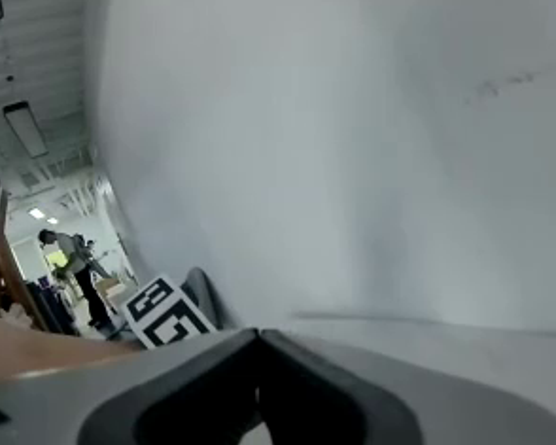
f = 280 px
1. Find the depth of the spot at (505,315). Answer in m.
0.325 m
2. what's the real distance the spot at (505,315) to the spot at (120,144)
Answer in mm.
1995 mm
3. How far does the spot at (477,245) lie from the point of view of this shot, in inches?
12.9 in
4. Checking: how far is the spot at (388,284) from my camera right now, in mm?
470 mm
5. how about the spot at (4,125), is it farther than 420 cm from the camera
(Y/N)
N
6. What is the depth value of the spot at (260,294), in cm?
89.2 cm
